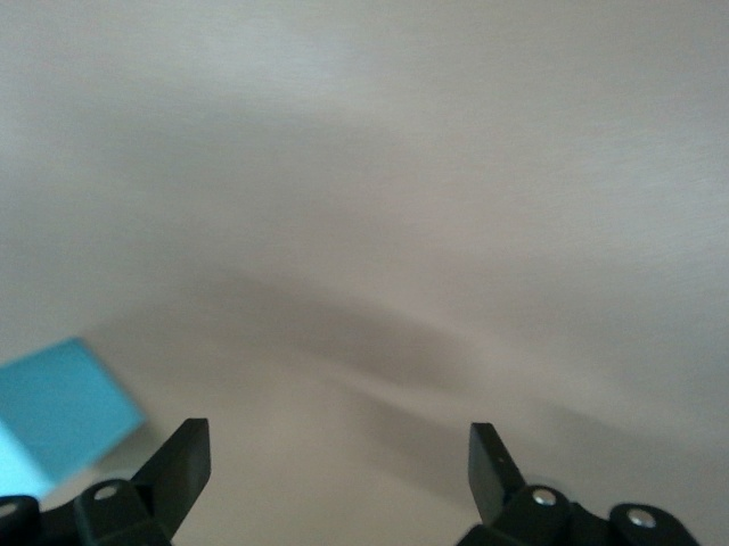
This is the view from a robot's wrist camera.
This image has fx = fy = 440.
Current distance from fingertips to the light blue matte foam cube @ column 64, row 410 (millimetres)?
152

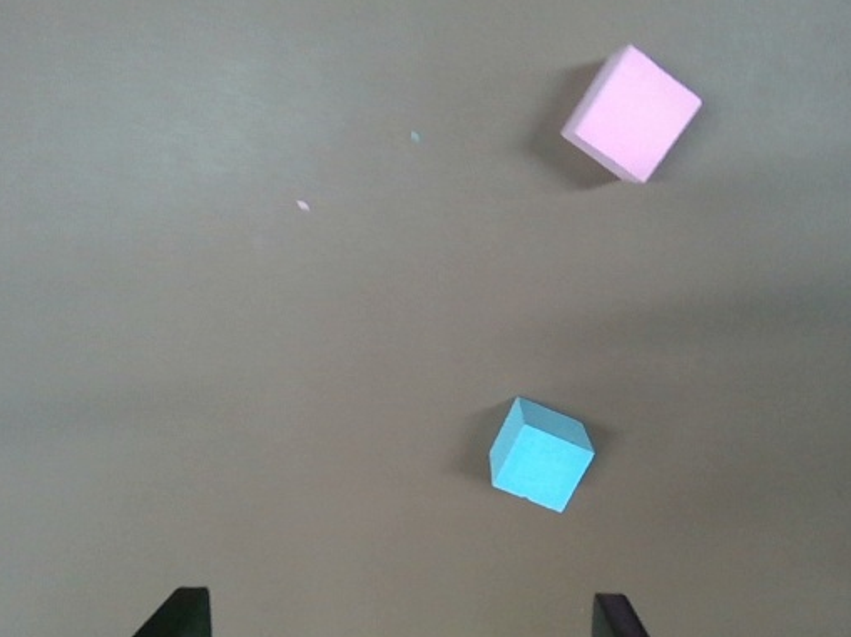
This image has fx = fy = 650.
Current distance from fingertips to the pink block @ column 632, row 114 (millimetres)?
369

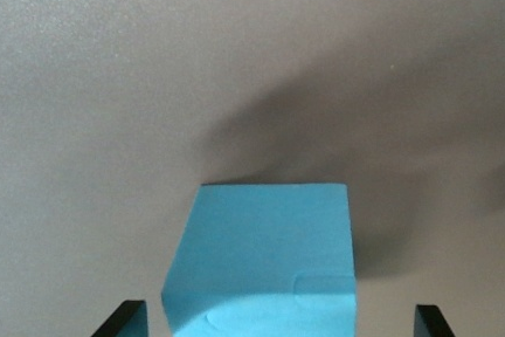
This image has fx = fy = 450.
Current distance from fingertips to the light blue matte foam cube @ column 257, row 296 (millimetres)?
34

